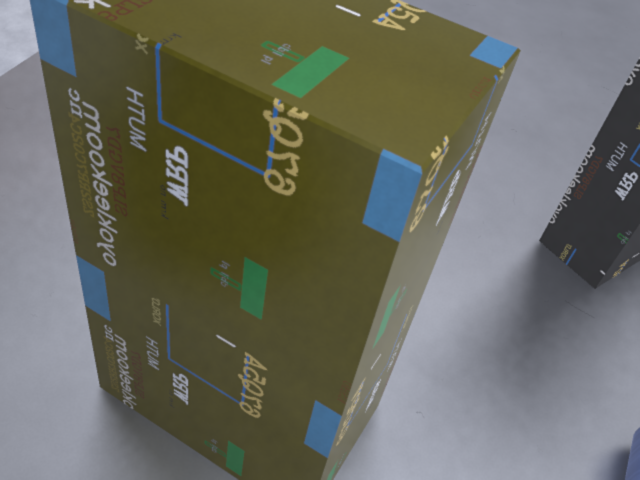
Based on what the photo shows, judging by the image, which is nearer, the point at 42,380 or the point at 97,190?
the point at 97,190

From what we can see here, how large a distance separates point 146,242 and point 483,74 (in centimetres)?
9.7

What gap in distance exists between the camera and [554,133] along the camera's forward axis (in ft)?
1.417

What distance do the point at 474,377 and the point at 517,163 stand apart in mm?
165

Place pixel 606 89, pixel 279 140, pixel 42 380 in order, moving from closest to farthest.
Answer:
pixel 279 140 < pixel 42 380 < pixel 606 89

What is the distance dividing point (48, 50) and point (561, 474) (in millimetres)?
237

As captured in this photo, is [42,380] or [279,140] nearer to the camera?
[279,140]

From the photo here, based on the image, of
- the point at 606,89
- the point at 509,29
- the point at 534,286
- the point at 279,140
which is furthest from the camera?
the point at 509,29

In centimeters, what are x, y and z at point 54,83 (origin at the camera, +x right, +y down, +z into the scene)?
(-6.4, -3.8, 15.8)

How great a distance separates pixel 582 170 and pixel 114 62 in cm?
24.5

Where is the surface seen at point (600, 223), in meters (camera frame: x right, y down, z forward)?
(0.136, -0.008, 0.320)

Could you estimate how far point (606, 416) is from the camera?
0.284m

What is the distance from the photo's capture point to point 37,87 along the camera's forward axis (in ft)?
1.271

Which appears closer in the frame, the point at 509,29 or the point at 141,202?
the point at 141,202

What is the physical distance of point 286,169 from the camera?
5.28 inches

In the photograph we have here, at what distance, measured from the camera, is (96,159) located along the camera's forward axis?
0.550ft

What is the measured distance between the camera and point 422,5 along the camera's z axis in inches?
21.03

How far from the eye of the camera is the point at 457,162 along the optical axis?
0.488 ft

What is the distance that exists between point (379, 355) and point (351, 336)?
3.8 centimetres

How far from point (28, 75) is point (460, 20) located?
1.064 feet

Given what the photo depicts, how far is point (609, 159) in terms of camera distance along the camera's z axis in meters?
0.304

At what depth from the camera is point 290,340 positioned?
0.558 feet

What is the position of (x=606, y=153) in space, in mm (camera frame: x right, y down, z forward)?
(132, -40, 304)
